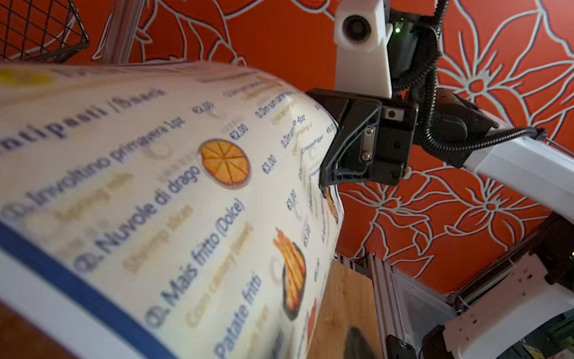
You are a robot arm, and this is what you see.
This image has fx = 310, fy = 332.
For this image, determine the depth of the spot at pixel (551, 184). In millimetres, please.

347 mm

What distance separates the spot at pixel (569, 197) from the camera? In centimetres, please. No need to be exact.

35 cm

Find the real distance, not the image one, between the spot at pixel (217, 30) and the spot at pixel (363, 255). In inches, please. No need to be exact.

25 in

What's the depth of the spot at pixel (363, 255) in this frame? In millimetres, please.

844 mm

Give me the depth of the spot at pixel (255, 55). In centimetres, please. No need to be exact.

62 cm

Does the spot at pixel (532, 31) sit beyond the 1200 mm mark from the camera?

No

